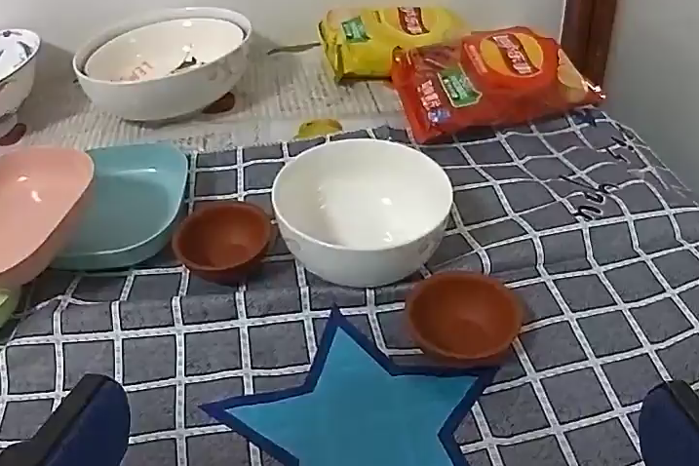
Q1. If you reflected this image in a mirror held along its bottom edge, would the reflection show the blue star to the left or right of the red snack packet at <511, 75>?
Options: right | left
A1. left

Q2. Which edge should a side-to-side scan start from, left or right, if the red snack packet at <511, 75> is meant to come after the blue star?
Options: left | right
A2. left

